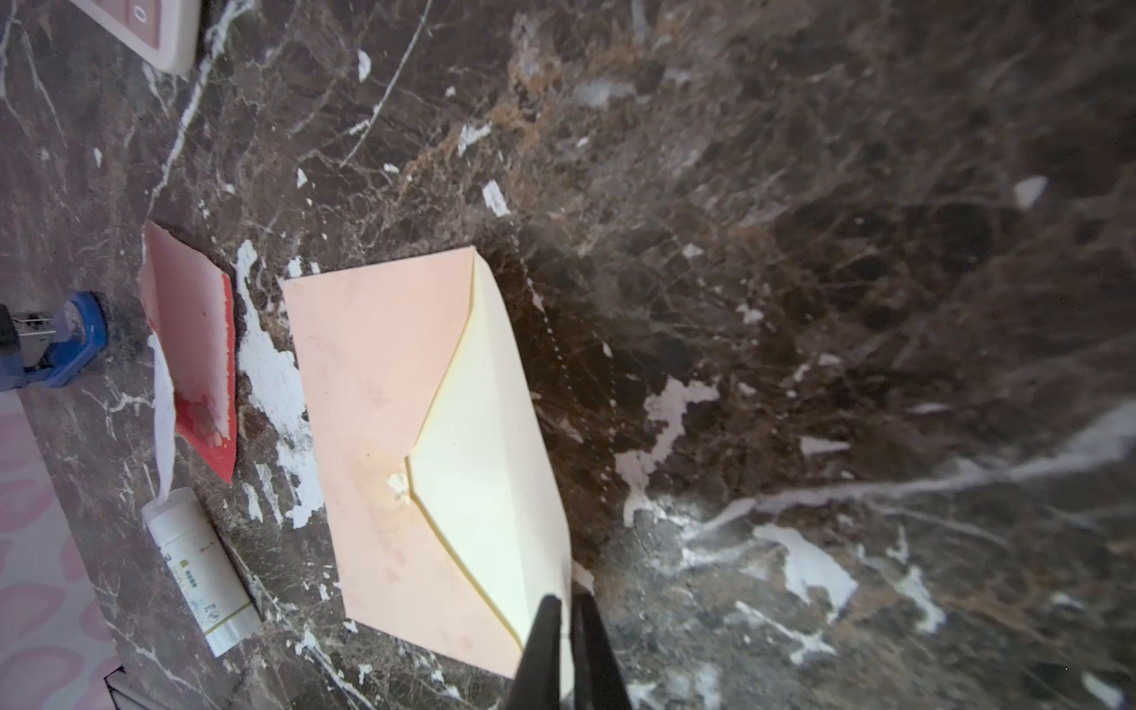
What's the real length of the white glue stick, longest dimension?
0.095 meters

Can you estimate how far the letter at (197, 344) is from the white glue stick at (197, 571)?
0.134 meters

